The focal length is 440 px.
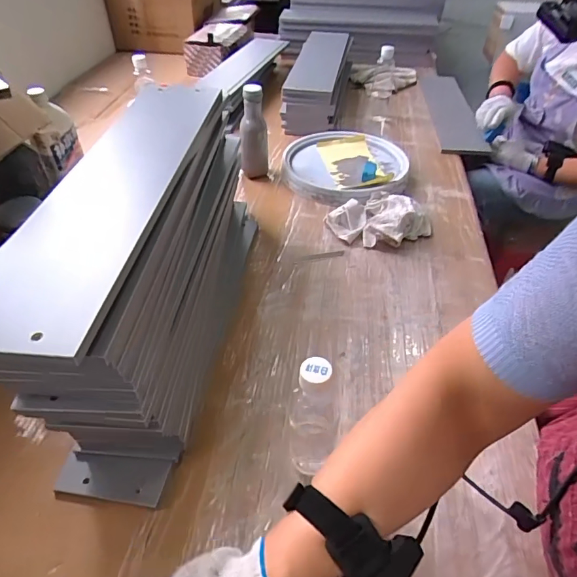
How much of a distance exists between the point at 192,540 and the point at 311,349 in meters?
0.309

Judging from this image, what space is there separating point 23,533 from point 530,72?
1.632 m

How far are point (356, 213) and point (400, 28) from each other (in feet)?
3.858

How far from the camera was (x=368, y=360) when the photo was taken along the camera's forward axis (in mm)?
677

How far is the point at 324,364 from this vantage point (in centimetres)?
43.1

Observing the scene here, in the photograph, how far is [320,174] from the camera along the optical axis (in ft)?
3.486

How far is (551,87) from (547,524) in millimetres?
1192

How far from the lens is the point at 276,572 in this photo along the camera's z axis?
30.2 centimetres

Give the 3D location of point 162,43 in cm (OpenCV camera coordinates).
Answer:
(-60.5, -117.7, 212.5)

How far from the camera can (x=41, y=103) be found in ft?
2.936

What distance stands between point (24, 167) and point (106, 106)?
86.7 cm

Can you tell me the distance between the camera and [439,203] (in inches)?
39.48

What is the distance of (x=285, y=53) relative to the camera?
73.77 inches

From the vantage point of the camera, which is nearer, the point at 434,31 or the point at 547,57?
the point at 547,57

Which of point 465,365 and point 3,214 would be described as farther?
point 3,214

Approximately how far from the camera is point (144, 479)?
1.724 feet

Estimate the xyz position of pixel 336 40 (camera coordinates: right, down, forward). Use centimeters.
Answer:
(18.7, -96.4, 171.8)

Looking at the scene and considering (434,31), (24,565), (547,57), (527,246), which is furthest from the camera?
(434,31)

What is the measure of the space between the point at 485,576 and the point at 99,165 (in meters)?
0.686

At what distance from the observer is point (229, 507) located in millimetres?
514

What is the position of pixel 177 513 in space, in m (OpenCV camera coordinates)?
(-0.128, 0.260, 0.512)

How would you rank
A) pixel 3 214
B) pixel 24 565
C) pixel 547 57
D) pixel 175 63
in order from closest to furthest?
pixel 24 565 → pixel 3 214 → pixel 547 57 → pixel 175 63

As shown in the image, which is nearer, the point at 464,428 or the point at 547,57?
the point at 464,428
